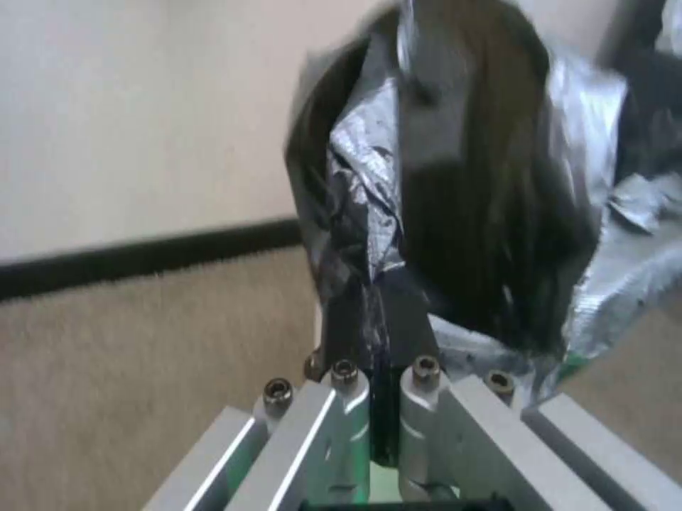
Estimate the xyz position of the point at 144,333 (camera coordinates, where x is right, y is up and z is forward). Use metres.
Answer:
(-0.288, -0.082, 0.506)

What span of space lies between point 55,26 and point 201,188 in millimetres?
224

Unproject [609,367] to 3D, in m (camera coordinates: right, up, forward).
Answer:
(0.443, -0.135, 0.569)

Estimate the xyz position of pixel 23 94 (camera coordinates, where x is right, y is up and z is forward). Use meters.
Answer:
(-0.368, 0.143, 0.398)

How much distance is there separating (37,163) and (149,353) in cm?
23.1

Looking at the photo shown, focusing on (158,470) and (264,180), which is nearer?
(158,470)

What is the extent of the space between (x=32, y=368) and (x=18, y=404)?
41mm

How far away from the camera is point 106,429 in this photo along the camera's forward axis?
417 millimetres

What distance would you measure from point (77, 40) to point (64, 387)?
32.0 centimetres

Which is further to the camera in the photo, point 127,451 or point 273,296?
point 273,296

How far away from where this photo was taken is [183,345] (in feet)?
1.659

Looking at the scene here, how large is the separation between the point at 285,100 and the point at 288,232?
0.188 m

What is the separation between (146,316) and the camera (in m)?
0.525

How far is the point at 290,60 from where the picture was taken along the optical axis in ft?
1.700

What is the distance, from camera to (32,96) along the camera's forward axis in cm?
40.2

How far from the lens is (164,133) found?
0.490m

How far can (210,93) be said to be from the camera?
492 millimetres

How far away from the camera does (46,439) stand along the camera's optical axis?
0.398 m

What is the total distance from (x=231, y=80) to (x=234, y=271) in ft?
0.794

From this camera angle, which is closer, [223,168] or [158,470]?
[158,470]

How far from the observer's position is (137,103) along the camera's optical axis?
458 mm
